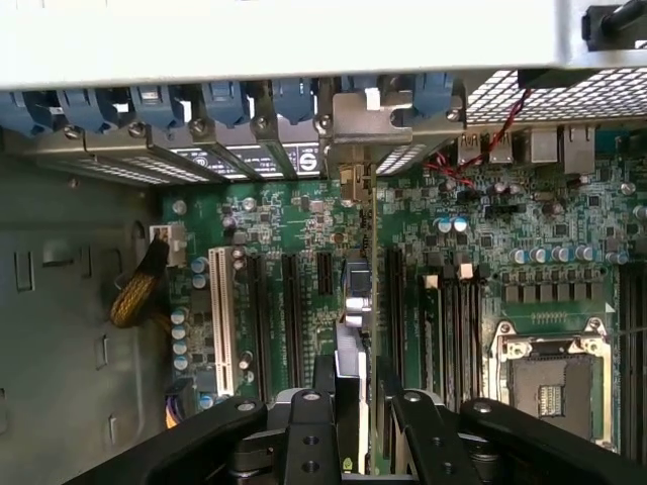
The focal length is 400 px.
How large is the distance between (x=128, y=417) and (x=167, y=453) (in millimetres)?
144

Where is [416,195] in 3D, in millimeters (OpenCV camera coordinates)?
(56, -31, 237)

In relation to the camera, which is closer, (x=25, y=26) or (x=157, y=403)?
(x=25, y=26)

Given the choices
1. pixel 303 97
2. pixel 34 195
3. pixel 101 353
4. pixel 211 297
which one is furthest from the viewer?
pixel 211 297

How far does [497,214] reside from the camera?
0.235m

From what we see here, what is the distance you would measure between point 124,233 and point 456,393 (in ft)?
0.692

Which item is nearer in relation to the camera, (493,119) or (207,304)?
(493,119)

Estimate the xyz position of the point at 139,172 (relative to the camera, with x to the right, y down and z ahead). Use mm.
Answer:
(-81, -33, 175)

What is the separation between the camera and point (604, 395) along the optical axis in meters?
0.243

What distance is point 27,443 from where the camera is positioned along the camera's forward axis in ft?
0.441

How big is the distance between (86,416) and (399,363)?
16.4 cm

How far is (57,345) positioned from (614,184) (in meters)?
0.301

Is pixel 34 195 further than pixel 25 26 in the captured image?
Yes

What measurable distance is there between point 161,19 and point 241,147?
0.058 metres

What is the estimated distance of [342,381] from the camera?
0.126 metres

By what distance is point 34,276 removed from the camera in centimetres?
14.1

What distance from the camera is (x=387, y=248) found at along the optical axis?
23.8 cm

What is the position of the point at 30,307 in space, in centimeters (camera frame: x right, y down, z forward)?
(-10.3, 2.1, 13.9)

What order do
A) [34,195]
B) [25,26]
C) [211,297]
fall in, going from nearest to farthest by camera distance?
1. [25,26]
2. [34,195]
3. [211,297]

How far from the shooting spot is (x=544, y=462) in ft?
0.276

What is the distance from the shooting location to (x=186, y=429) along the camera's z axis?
3.54 inches

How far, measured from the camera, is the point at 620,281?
240mm

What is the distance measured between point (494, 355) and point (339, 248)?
0.377 feet
